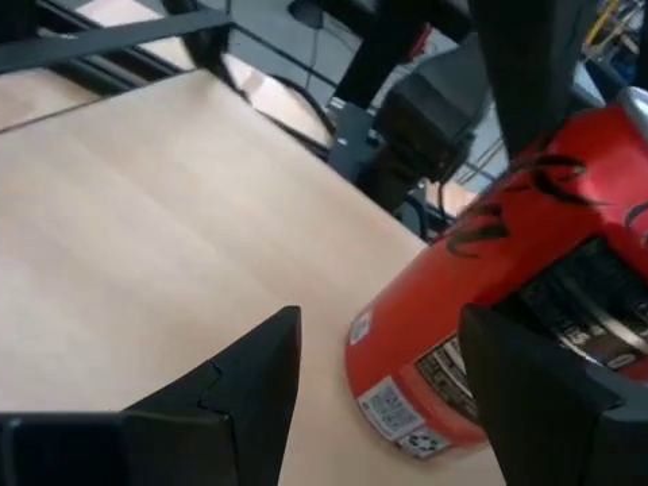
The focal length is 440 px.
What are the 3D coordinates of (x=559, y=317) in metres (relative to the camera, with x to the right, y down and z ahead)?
(0.053, 0.017, 0.095)

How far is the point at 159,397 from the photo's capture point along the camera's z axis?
6.3 cm

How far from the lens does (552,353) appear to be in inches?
2.92

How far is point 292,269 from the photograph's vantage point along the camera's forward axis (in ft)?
0.615

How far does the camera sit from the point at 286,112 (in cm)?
51.8

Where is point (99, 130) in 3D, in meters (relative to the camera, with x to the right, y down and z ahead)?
(-0.092, -0.046, 0.183)

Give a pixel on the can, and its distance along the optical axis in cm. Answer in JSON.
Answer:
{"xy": [375, 393], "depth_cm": 14.5}

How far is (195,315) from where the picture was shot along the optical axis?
0.155 m

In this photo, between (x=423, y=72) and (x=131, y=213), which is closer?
(x=131, y=213)

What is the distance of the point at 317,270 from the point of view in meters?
0.193

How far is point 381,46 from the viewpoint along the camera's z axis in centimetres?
77.7

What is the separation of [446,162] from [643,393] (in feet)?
1.127

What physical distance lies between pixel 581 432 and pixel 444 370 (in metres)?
0.065

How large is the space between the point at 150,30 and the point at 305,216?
0.103 meters

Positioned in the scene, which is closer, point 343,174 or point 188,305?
point 188,305

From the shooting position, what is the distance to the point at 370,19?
0.746m

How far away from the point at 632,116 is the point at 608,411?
6.4 cm

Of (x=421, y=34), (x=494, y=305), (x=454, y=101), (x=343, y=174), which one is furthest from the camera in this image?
(x=421, y=34)
